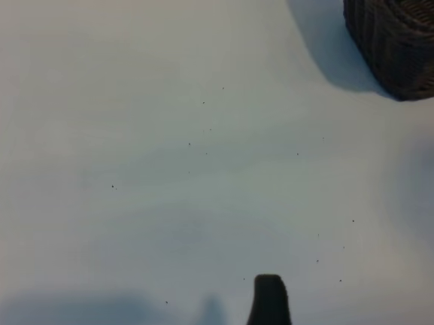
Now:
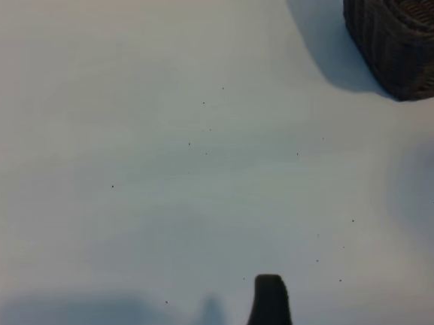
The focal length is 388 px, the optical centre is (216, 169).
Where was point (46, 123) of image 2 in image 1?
[46, 123]
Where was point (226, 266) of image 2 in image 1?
[226, 266]
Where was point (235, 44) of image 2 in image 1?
[235, 44]
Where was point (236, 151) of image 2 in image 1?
[236, 151]
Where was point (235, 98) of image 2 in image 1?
[235, 98]
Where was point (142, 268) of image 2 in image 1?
[142, 268]
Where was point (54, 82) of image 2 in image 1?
[54, 82]
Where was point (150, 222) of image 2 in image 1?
[150, 222]
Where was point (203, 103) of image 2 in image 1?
[203, 103]
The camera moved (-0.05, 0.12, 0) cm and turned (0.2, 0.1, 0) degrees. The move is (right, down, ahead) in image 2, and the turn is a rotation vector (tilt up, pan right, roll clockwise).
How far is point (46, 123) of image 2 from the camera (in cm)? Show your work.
Same point in image 1: (46, 123)
Lens distortion: small
With the camera's turn undone = (46, 123) rotated by (-0.2, -0.1, 0) degrees = (45, 124)
Parallax in x = 45 - 46 = -1 px, too small to triangulate
Depth by eye ≈ 38.8 cm
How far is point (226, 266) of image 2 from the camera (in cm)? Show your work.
Same point in image 1: (226, 266)
Lens distortion: small
With the camera's turn undone = (226, 266) rotated by (-0.2, -0.1, 0) degrees = (225, 267)
Parallax in x = 225 - 226 = -1 px, too small to triangulate
Depth by eye ≈ 31.8 cm
